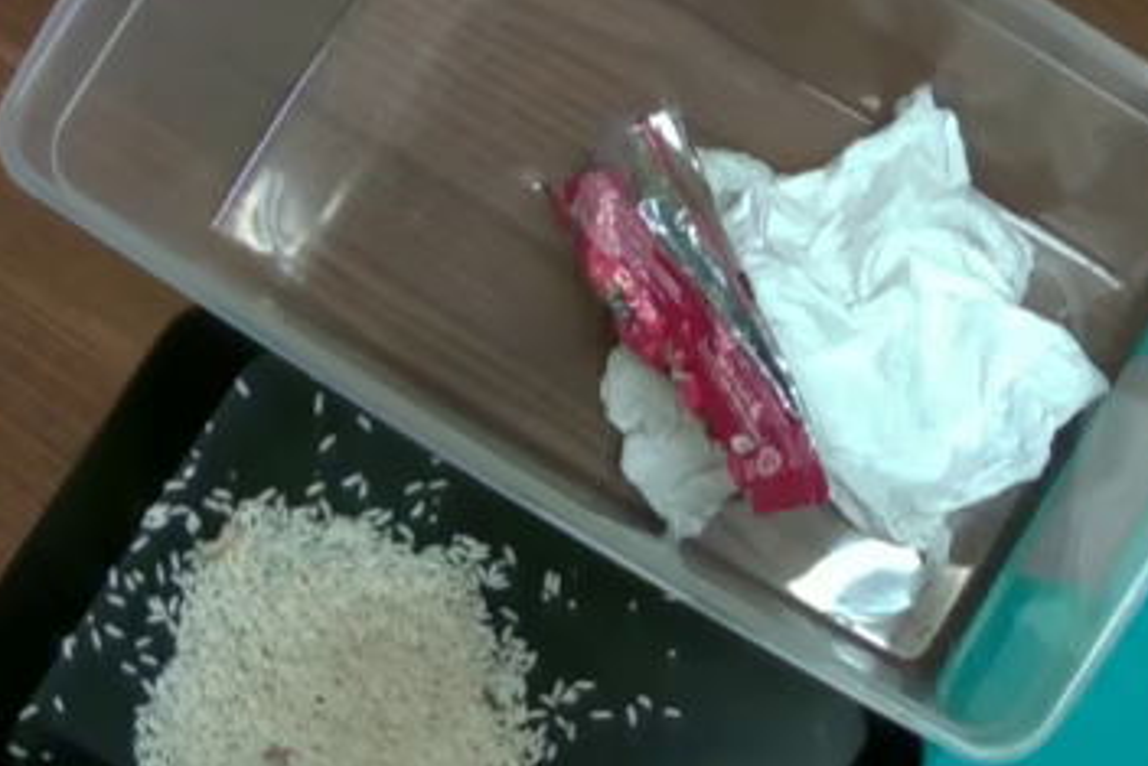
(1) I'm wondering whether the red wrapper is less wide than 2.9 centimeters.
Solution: no
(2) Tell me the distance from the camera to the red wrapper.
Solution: about 32.3 centimeters
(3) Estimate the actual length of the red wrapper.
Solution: about 12.3 centimeters
